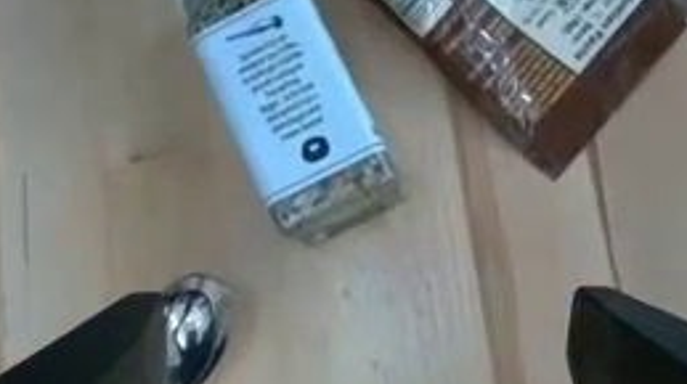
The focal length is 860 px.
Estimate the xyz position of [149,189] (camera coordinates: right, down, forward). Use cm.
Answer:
(-7.3, -0.1, 32.2)

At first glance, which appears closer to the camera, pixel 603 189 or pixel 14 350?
pixel 603 189

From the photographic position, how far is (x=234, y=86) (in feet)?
0.914

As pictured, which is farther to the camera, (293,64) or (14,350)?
(14,350)

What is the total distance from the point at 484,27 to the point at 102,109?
0.485 feet

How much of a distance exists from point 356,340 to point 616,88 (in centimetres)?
12.4

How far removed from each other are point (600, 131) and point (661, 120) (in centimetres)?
2.0

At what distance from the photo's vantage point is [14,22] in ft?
1.137

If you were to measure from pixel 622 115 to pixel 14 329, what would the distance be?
234 mm

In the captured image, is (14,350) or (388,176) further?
(14,350)

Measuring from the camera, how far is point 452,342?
293 millimetres

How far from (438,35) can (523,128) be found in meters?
0.043

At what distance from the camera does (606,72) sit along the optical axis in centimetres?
29.9

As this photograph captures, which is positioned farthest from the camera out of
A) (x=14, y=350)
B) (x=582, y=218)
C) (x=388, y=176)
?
(x=14, y=350)

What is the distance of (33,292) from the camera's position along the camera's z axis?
0.323m

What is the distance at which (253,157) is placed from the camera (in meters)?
0.274

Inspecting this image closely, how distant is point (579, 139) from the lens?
0.975 feet

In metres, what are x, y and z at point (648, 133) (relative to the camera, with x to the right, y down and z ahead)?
(0.102, -0.020, 0.295)

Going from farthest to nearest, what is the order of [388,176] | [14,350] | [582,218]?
[14,350] → [582,218] → [388,176]

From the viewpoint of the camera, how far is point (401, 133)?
1.016ft

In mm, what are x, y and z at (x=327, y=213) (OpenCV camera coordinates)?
(-5, 7, 275)

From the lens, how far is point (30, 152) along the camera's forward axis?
33.4cm

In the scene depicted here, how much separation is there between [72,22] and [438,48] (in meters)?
0.149
